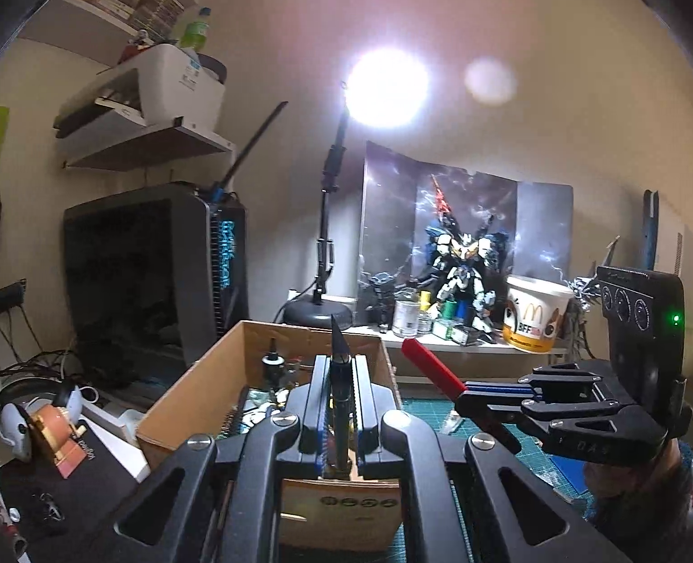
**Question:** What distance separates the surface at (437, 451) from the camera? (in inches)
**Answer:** 2.5 in

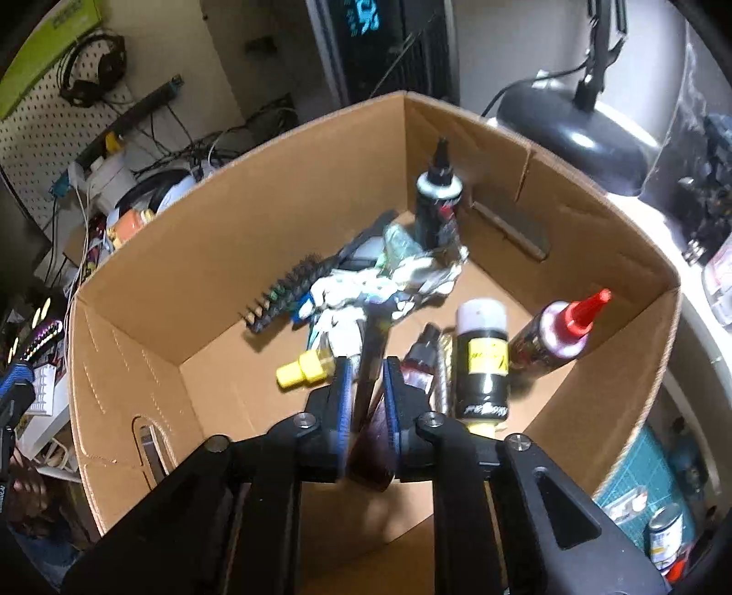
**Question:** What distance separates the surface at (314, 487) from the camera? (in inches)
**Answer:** 7.5 in

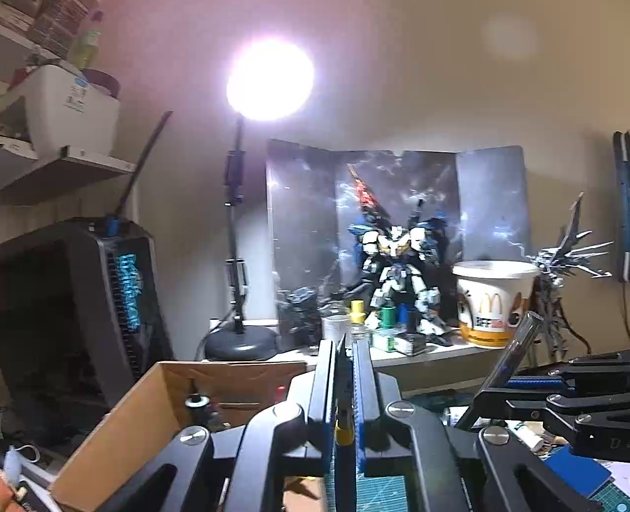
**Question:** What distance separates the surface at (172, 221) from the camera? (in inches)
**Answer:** 25.1 in

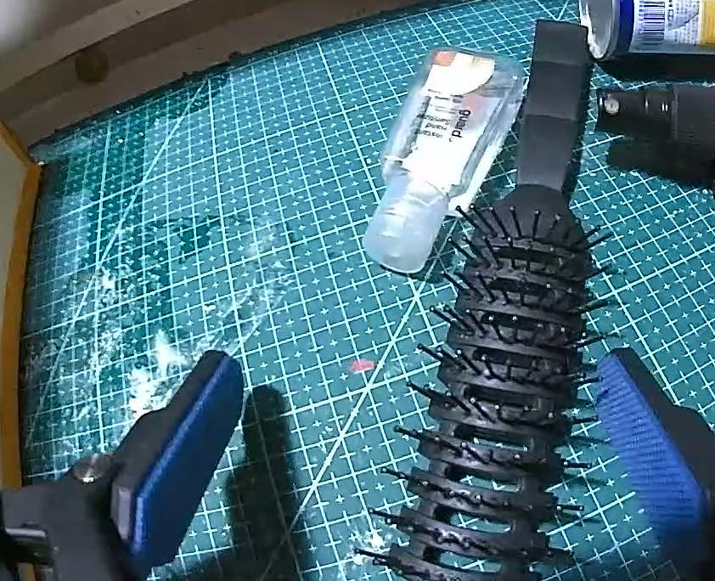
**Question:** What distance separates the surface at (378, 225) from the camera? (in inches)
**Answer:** 5.3 in

